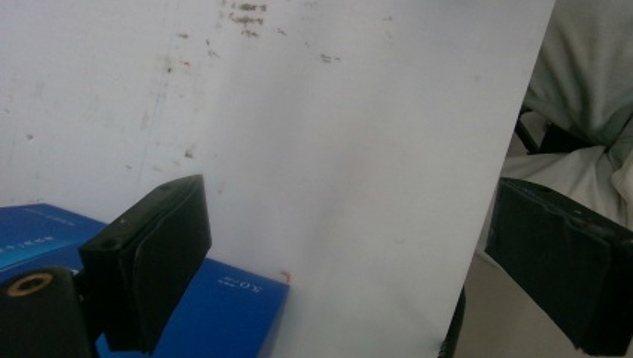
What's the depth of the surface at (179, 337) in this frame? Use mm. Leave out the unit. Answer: 182
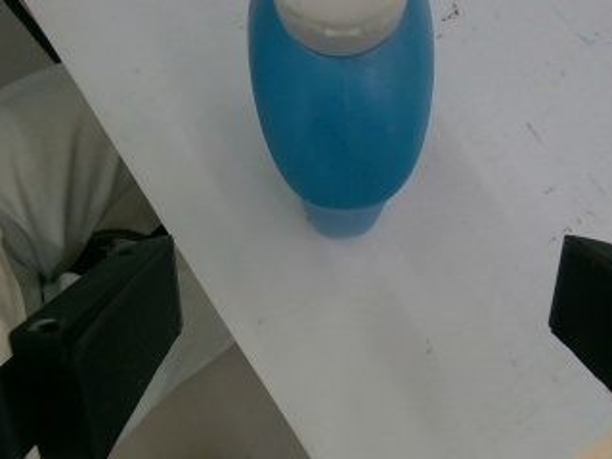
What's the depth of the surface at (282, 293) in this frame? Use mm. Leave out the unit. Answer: 271
